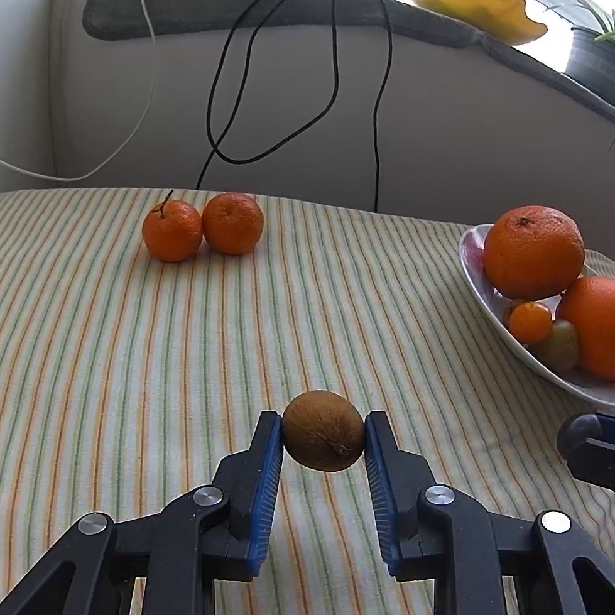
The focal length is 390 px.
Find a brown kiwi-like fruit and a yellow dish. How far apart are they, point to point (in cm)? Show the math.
Brown kiwi-like fruit: at (322, 426), depth ≈ 10.8 cm
Yellow dish: at (504, 17), depth ≈ 30.5 cm
Offset in the image plane ≈ 43.6 cm
Depth offset = 30.5 - 10.8 = 19.7 cm
Straight-line distance = √(offset in the image plane² + depth offset²) = √(43.6² + 19.7²) = 47.8 cm
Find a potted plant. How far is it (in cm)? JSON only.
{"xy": [601, 63], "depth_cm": 38.1}
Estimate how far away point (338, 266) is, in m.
0.25
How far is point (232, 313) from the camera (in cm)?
20.0
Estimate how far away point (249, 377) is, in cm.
17.4
